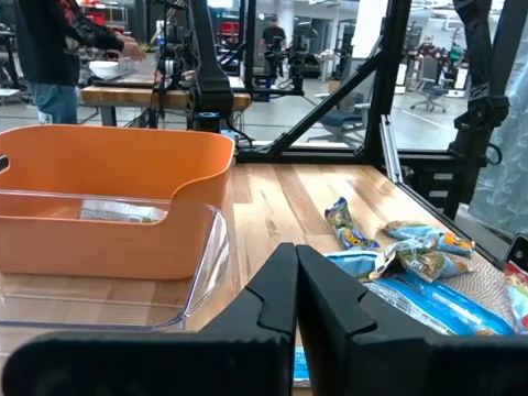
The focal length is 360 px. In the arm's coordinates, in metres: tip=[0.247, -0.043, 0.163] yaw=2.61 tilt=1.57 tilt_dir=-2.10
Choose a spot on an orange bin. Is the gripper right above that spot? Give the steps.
Orange bin: at (151, 164)
Where the gripper would land: below the picture
Gap right in the picture ≈ -0.174 m
Gap up in the picture ≈ 0.401 m
Picture right, in the arm's axes = (cos(yaw), sin(yaw)) = (cos(2.61), sin(2.61)) = (-0.862, 0.507)
Picture up, in the arm's axes = (-sin(yaw), cos(yaw)) = (-0.507, -0.862)
Move = gap right × picture right + gap up × picture up = -0.174 × (-0.862, 0.507) + 0.401 × (-0.507, -0.862) = (-0.053, -0.434) m
Target = tip + move = (0.247, -0.043) + (-0.053, -0.434) = (0.194, -0.477) m
Length of the move = √((-0.053)² + (-0.434)²) = 0.437 m
Lined up (within 0.02 m)? 0.437 ≥ 0.02, so no
